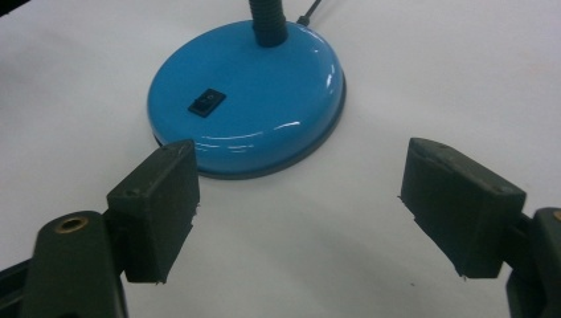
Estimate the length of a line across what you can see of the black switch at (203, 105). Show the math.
Actual size ≈ 2.0 cm
Edge pixels: (196, 114), (216, 91)
Size in the image = √((216 − 196)² + (114 − 91)²) = 30 px
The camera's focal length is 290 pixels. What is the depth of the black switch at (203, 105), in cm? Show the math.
Distance from the camera = focal length × actual size ÷ size in the image = 290 × 2.0 ÷ 30 = 19.3 cm
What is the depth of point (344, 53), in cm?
22.9
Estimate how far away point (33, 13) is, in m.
0.360
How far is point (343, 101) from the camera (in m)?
0.196
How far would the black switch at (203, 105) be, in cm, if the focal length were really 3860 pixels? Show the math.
Distance from the camera = focal length × actual size ÷ size in the image = 3860 × 2.0 ÷ 30 = 257.3 cm
